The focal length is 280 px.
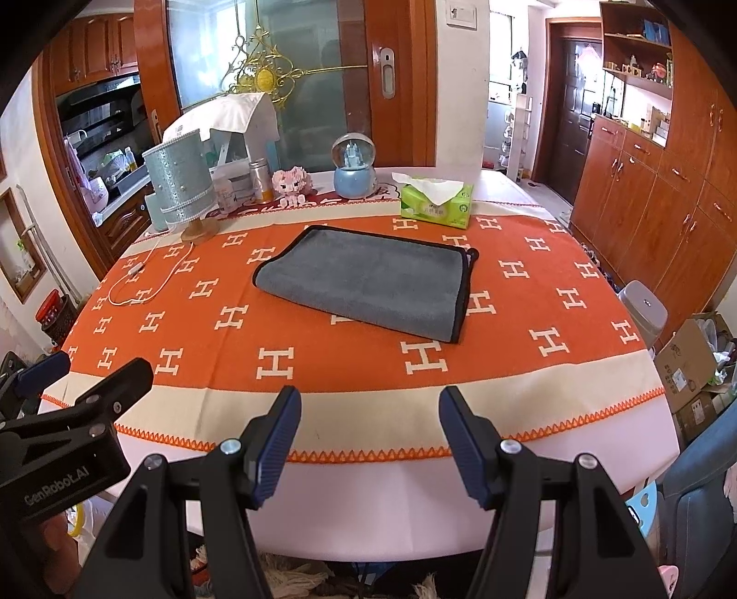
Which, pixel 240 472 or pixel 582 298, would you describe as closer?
pixel 240 472

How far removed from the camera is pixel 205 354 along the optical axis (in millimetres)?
330

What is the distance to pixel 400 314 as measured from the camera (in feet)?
1.09

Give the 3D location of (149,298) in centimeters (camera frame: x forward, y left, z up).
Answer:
(41.1, 41.4, 3.5)

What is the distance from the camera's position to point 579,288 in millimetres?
376

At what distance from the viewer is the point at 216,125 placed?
484 millimetres

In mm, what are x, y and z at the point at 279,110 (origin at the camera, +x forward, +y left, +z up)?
(639, 266, 609)

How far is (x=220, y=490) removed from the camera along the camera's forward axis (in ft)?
0.20

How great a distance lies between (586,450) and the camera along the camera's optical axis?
0.696 feet

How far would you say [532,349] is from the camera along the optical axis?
308 millimetres

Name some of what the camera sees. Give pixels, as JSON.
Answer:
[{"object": "grey stool", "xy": [643, 314]}]

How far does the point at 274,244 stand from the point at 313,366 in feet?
0.94

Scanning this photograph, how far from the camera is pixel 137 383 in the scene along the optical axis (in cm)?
9.9

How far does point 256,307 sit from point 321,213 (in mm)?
281

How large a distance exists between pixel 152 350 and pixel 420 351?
39.2cm

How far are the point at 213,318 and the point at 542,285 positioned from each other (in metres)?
0.51

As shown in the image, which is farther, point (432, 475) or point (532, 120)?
point (532, 120)

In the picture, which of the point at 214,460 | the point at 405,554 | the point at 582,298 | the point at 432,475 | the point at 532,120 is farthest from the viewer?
the point at 532,120
